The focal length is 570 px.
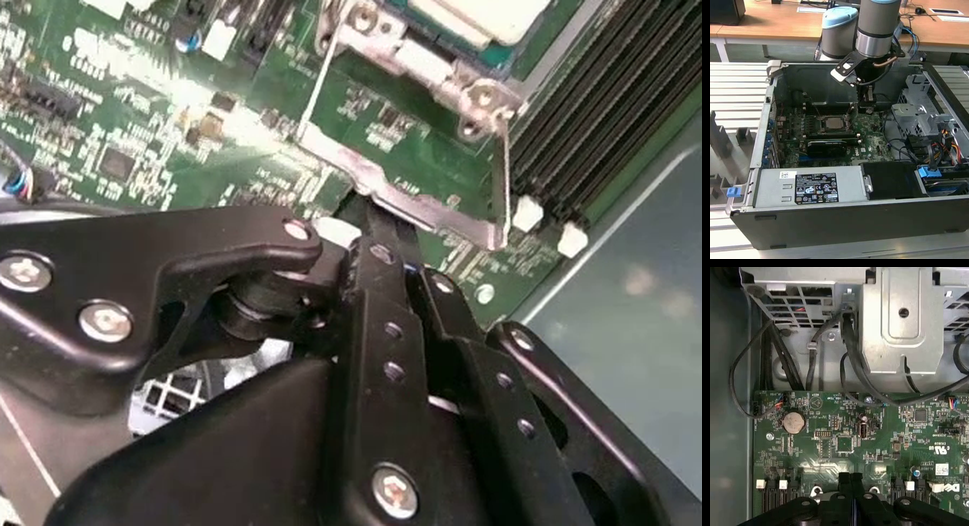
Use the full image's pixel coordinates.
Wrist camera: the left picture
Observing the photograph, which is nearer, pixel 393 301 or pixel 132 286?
pixel 132 286

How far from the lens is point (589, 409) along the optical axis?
10.7cm

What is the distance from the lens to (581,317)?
0.203 metres

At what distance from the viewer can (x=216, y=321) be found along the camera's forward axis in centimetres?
10.7

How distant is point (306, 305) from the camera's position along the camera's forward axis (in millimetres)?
116

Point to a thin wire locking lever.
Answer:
[508, 159]

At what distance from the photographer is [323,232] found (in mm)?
131

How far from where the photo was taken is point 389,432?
7.1cm

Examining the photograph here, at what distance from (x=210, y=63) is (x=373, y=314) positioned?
0.123m

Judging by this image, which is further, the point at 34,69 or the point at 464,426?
the point at 34,69

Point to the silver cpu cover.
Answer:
(368,176)

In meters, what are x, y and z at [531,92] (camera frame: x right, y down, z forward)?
(0.059, -0.056, 0.185)

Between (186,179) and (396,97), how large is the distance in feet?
0.261

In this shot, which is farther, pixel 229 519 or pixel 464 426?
pixel 464 426

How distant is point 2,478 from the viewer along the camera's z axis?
6.5cm

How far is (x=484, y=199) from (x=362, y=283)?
0.114 m

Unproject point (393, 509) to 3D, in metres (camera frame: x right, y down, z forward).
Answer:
(0.005, 0.026, 0.061)

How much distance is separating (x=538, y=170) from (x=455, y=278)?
0.053 meters

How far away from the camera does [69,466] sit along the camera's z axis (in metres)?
0.062
